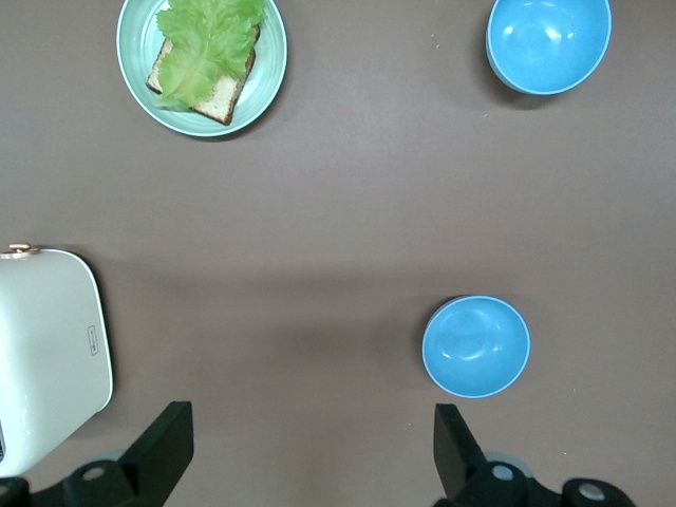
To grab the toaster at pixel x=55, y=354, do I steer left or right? left
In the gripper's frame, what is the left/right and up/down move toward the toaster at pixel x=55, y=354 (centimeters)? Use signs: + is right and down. -30.6, 6.9
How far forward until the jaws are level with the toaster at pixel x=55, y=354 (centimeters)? 27.9
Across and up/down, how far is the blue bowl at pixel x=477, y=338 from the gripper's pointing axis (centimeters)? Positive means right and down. 19.4, 8.0
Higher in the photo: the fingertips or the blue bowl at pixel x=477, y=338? The blue bowl at pixel x=477, y=338.
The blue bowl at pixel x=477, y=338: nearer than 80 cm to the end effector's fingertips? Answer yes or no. Yes.
